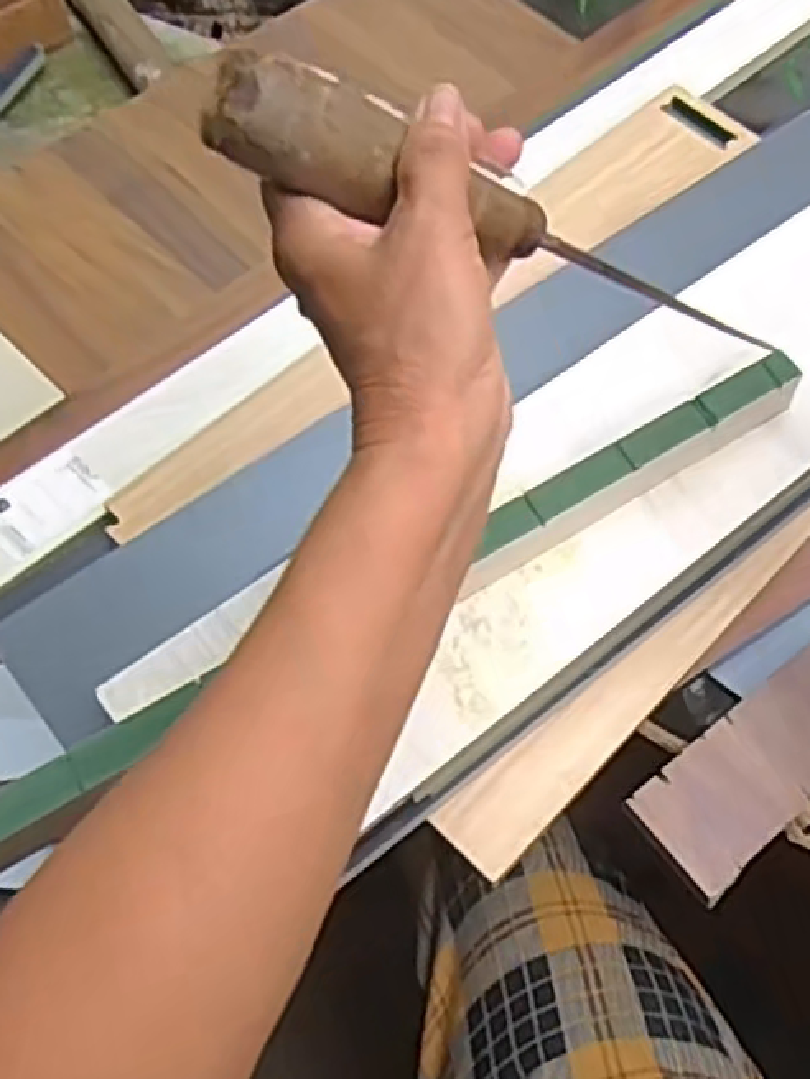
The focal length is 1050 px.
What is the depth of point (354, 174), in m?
0.35
